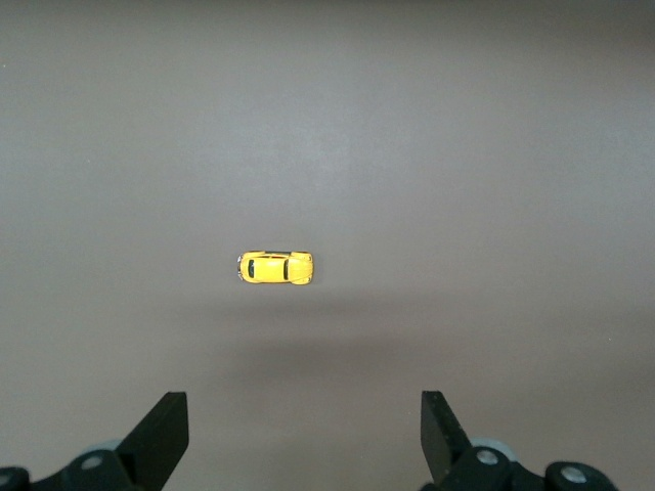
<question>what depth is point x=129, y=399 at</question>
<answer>611 mm</answer>
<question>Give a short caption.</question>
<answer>Toy car on a plain grey surface</answer>
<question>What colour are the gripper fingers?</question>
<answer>The gripper fingers are black.</answer>
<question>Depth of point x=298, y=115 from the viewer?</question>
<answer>583 mm</answer>
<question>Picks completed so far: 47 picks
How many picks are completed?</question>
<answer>So far, 47 picks have been completed.</answer>
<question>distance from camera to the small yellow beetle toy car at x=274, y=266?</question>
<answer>567 mm</answer>
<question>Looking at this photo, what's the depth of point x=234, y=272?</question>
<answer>601 mm</answer>
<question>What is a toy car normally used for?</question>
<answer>It is normally used for children's play or for collecting.</answer>
